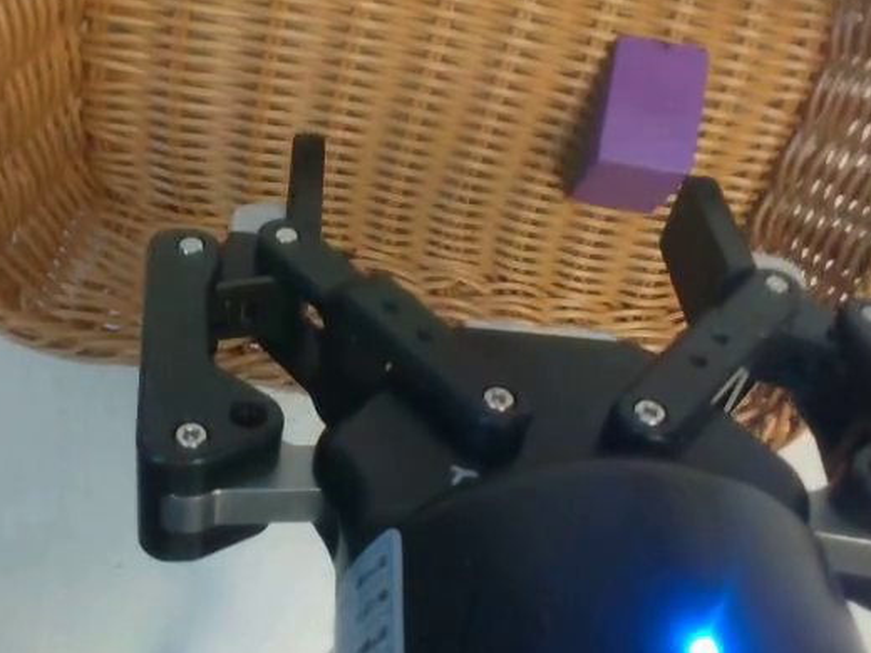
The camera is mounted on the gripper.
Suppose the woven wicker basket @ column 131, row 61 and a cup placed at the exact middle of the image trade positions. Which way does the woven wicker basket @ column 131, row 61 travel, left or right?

Right

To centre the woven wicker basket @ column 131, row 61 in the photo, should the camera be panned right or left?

Left

